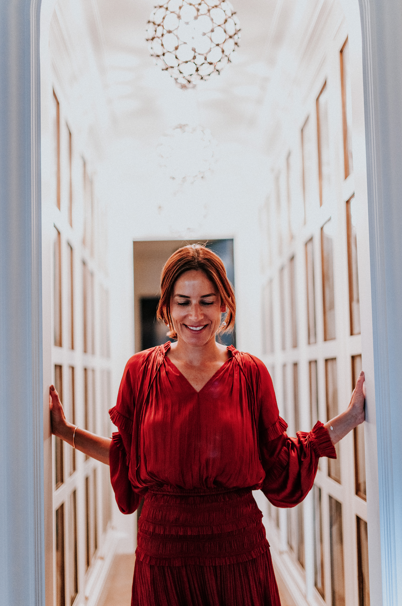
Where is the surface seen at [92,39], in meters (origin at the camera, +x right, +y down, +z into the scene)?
(-0.49, -1.19, 2.62)

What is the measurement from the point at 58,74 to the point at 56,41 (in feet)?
0.45

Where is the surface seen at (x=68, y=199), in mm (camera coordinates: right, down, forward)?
(-602, -471, 2631)

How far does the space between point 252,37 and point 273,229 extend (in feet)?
4.64

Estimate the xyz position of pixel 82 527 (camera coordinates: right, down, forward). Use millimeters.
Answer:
(-590, 1123, 2895)

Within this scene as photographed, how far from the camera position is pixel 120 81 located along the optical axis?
3.09 m

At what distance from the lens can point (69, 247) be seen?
265 centimetres

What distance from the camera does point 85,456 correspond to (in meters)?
3.03

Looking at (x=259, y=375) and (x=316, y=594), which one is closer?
(x=259, y=375)

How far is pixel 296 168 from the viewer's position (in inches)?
118

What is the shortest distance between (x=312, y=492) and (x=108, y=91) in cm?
234

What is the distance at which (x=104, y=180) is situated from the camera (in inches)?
165

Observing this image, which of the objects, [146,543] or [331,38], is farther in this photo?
[331,38]

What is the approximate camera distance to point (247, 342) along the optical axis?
4.48m

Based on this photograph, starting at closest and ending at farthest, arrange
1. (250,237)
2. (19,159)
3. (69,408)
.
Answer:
1. (19,159)
2. (69,408)
3. (250,237)

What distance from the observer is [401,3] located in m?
1.37

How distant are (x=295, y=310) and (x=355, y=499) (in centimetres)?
139

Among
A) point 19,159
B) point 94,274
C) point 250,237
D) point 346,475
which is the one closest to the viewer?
point 19,159

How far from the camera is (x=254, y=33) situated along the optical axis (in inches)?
103

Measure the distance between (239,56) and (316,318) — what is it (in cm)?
134

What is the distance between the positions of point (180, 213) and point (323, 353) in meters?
1.41

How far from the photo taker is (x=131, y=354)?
4359 mm

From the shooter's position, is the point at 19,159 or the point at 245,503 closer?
the point at 19,159
